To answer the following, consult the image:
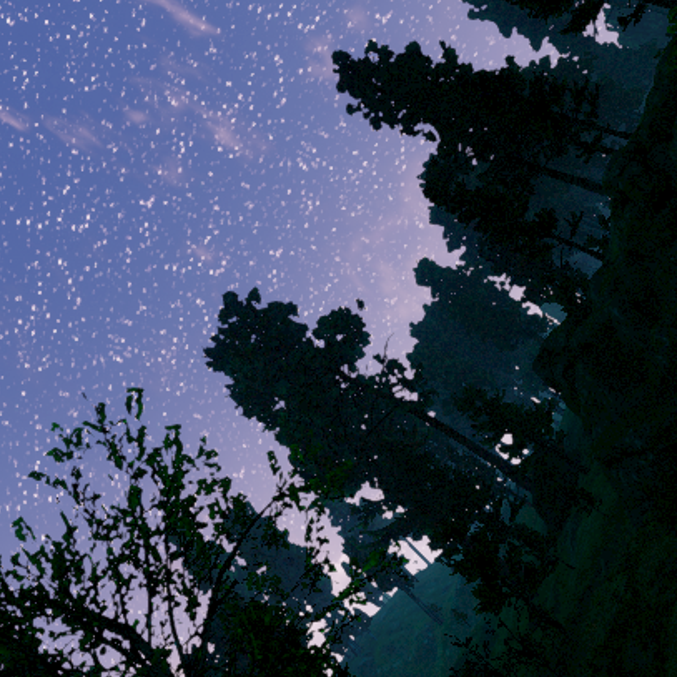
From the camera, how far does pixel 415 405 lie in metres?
66.6

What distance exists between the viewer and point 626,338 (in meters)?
32.8

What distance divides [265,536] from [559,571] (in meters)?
50.6

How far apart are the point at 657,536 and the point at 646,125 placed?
21447mm

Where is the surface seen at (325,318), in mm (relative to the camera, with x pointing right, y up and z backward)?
(-1505, 2379, -72671)

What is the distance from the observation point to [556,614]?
51.7 m

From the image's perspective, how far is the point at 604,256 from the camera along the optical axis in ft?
133

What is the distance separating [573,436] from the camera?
69.2 metres

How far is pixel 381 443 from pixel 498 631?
95.3 feet

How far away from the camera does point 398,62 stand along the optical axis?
2643 inches

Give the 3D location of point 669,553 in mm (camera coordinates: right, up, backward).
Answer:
(15083, -9785, -22985)

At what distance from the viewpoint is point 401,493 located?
6984cm

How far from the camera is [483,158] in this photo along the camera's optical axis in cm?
6017

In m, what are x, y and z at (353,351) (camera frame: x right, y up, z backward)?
(2.57, -2.34, -79.96)

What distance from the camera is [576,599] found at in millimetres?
37012
